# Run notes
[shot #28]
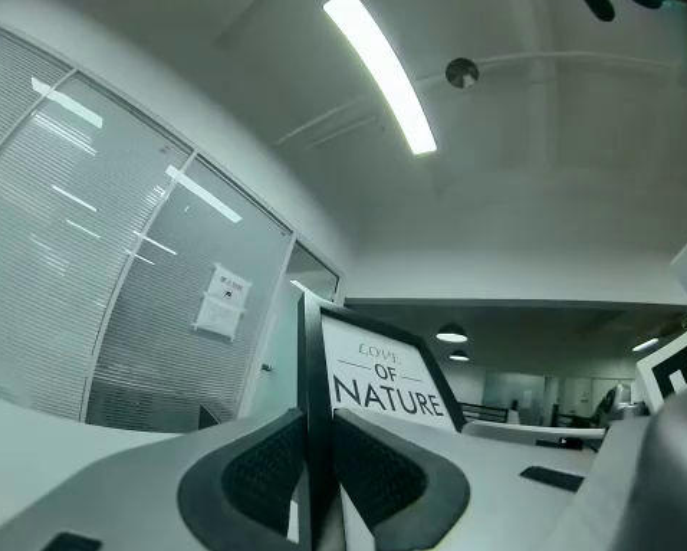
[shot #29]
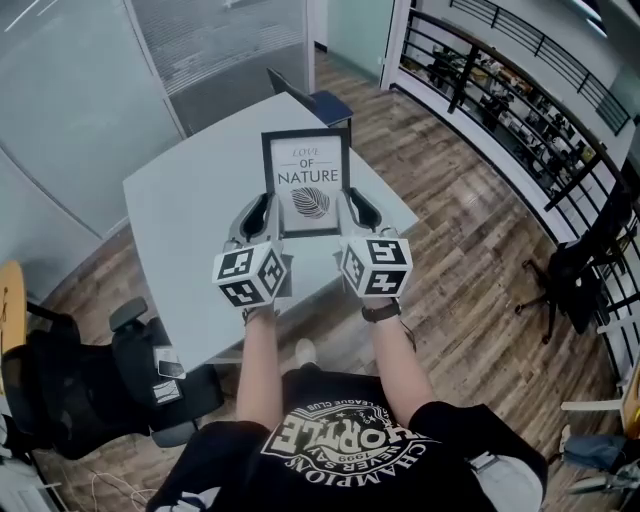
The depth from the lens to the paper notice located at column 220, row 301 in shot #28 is 4.3 feet.
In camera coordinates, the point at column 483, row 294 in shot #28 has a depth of 6.3 feet.
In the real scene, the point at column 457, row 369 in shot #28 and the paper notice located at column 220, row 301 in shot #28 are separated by 23.2 feet, point to point.
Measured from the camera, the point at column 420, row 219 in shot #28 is 8.6 feet away.
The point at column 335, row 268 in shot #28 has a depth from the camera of 8.1 feet.
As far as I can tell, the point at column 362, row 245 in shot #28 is 9.4 feet from the camera.
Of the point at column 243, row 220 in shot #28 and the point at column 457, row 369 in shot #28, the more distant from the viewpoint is the point at column 457, row 369 in shot #28.
